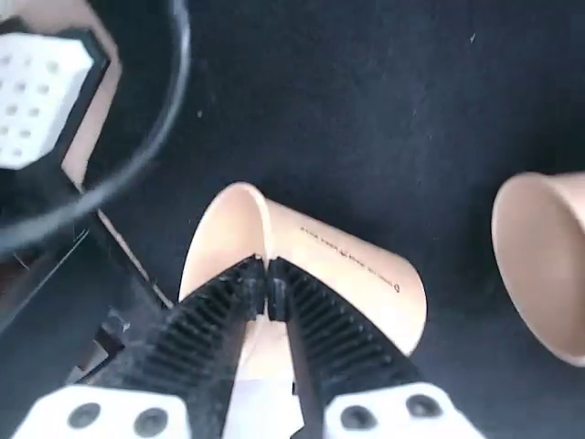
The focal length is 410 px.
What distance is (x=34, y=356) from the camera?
0.159 m

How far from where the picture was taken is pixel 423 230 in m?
0.199

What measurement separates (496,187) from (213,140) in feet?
0.418

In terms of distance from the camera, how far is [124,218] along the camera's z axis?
20.1 cm

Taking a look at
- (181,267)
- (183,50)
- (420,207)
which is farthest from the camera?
(181,267)

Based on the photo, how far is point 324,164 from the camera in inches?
7.21

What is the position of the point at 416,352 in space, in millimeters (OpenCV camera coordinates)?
(74, 80, 238)

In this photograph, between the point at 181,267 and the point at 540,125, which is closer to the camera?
the point at 540,125

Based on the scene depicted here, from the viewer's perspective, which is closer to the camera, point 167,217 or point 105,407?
point 105,407

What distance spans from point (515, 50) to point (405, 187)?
0.067 metres

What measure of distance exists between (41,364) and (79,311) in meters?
0.029

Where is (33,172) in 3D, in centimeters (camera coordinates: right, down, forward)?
(-11.3, -1.8, 18.5)

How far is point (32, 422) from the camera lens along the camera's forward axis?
0.232ft

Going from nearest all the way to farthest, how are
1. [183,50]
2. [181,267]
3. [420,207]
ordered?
1. [183,50]
2. [420,207]
3. [181,267]

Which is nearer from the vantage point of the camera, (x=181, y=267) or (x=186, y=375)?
(x=186, y=375)

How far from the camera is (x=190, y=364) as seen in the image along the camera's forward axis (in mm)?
90

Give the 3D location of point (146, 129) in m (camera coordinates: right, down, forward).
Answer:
(-0.060, -0.036, 0.178)

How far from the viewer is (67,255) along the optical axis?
0.190m

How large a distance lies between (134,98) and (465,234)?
0.529ft

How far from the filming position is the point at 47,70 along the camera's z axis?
151mm

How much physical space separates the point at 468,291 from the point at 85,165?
19.7cm

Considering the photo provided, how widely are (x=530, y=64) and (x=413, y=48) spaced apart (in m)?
0.046

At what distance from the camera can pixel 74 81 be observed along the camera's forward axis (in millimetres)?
159
